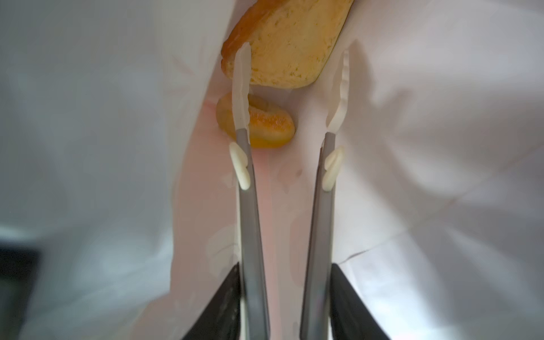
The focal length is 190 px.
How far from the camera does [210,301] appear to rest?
6.8 cm

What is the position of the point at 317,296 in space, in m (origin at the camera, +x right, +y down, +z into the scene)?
(0.013, 0.049, 0.075)

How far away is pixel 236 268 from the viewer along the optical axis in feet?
0.285

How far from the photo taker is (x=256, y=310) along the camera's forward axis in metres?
0.077

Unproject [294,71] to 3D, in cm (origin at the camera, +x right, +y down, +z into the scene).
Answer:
(0.9, -7.2, 16.0)

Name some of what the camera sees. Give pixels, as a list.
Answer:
- fake bread [282, 50]

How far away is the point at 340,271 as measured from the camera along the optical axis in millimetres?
79

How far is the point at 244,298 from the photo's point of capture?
79 mm

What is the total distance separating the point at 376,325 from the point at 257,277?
4.6cm

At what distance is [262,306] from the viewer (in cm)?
7.8

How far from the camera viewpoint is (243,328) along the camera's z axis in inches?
3.02

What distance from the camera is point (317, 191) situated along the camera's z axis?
0.093 meters
